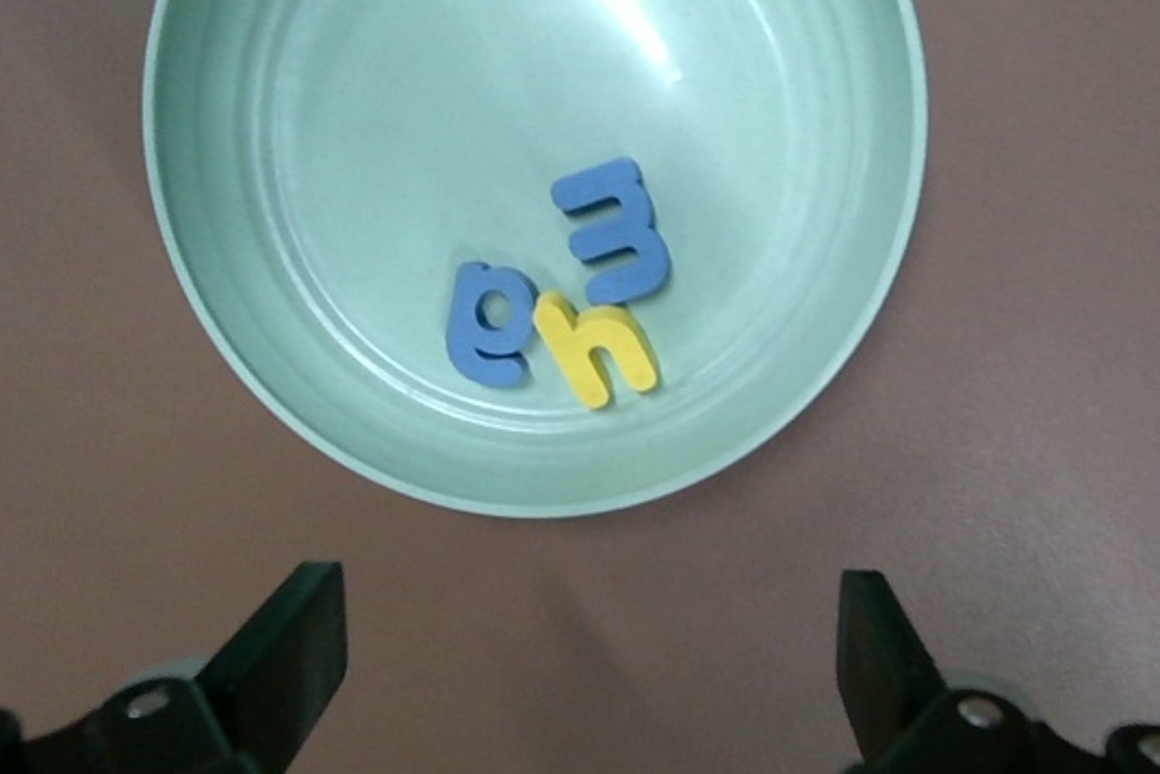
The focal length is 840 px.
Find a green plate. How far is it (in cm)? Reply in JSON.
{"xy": [337, 24], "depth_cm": 23.2}
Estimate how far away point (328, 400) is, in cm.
23.1
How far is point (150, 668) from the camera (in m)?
0.268
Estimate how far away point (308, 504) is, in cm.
25.6
